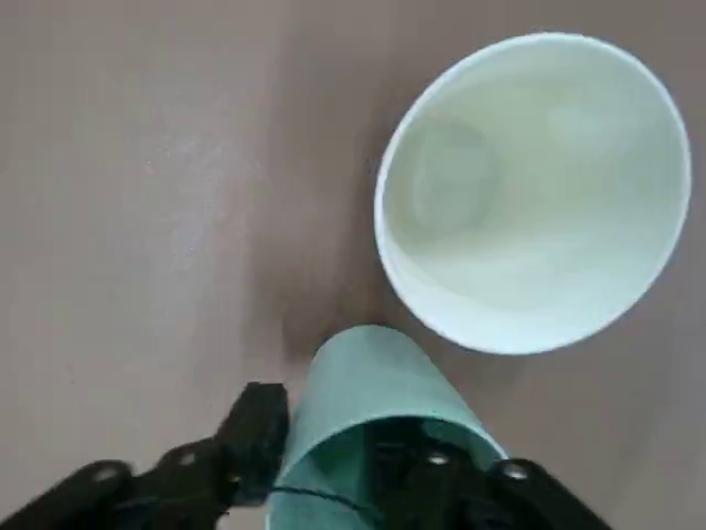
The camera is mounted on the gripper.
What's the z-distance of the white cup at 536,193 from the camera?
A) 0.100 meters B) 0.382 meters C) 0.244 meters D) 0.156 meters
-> D
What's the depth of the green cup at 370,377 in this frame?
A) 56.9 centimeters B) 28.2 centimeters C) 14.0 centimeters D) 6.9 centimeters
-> C
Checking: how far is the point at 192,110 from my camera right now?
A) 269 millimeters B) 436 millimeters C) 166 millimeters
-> C
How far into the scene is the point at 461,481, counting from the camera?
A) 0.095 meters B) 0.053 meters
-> A
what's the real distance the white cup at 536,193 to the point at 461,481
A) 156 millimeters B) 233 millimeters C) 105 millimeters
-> C
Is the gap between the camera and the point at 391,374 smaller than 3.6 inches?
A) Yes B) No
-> B
